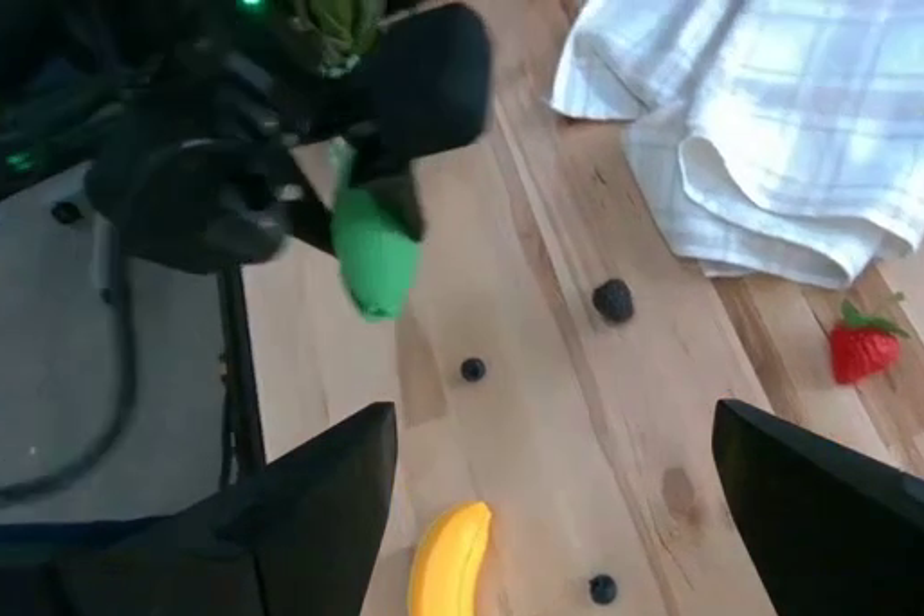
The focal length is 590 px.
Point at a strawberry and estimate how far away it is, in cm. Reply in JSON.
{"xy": [865, 334], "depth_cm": 30.0}
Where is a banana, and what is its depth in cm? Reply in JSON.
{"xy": [452, 548], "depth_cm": 31.8}
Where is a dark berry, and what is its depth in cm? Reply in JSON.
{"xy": [613, 294], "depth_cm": 35.3}
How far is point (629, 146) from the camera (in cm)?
37.4
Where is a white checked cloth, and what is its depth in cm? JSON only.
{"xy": [816, 107], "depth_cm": 35.6}
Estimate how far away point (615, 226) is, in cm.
38.8
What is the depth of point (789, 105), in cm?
36.2
